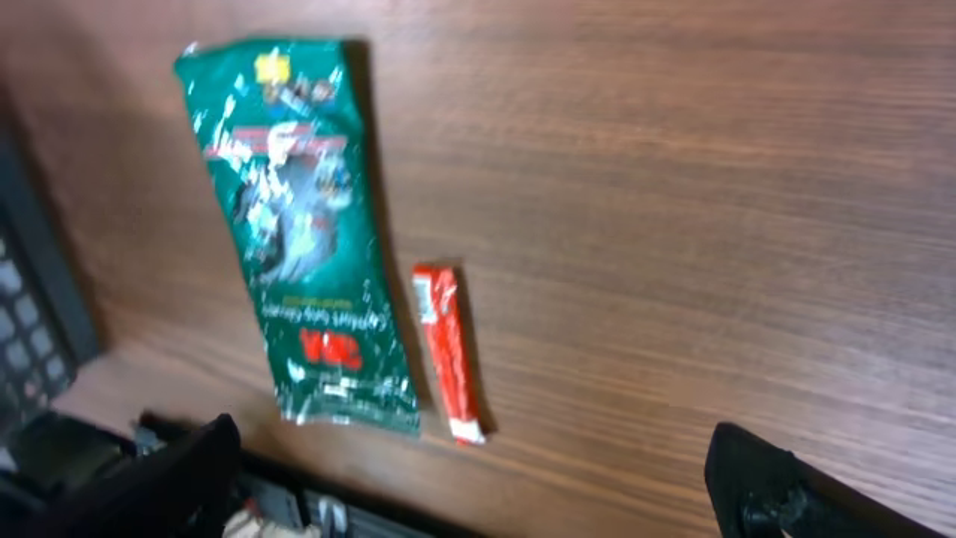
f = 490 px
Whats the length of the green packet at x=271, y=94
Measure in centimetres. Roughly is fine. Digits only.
29
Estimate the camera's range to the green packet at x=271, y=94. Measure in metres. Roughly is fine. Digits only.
0.30
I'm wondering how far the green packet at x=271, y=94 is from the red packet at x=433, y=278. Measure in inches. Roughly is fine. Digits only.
6
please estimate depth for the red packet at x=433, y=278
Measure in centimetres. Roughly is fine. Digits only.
33
